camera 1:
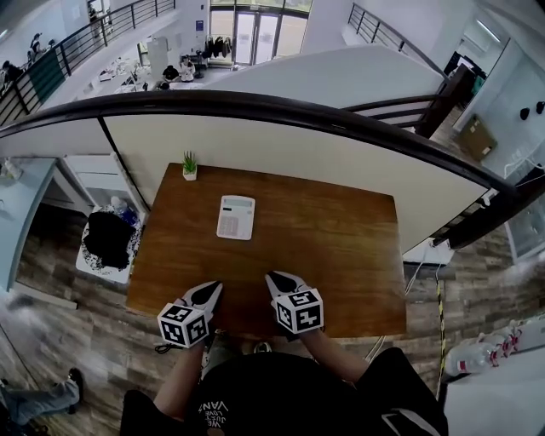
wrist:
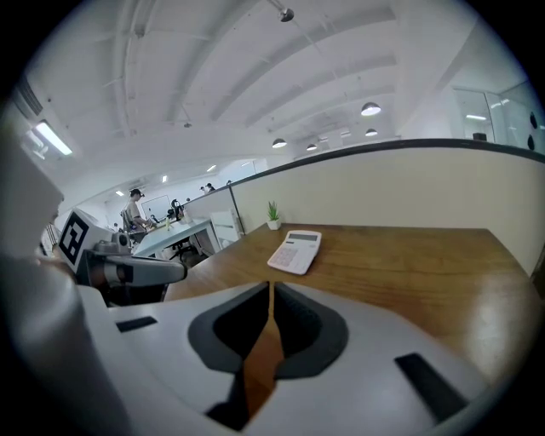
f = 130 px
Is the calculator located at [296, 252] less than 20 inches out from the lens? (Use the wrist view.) Yes.
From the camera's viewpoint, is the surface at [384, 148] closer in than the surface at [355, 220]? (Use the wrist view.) Yes.
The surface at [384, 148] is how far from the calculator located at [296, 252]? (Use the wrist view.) 16.4 inches.
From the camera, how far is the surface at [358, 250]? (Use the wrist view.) 12.2 inches.
